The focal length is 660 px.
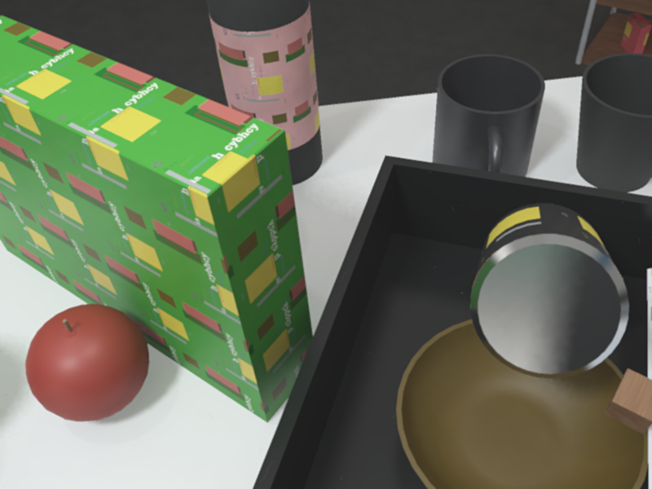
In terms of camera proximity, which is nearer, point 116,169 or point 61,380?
point 116,169

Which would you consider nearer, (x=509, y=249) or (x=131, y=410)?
(x=509, y=249)

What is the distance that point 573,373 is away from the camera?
324 mm

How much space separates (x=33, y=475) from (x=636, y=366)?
1.290 feet

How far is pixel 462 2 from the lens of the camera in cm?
206.7

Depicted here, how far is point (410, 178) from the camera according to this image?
0.481 meters

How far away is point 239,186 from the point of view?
11.56 inches

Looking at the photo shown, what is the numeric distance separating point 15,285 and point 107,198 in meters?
0.227

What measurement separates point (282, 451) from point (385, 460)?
0.308 feet

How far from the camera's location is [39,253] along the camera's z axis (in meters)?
0.492

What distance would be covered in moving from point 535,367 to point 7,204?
36.5 centimetres

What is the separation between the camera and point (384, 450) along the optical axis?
0.404 meters

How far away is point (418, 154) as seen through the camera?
1.959 ft

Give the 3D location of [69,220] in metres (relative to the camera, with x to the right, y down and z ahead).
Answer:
(-0.157, -0.015, 0.402)

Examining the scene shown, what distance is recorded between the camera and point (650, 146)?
1.641 ft

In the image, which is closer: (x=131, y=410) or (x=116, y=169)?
(x=116, y=169)

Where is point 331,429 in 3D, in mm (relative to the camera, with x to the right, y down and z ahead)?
(3, 117, 415)
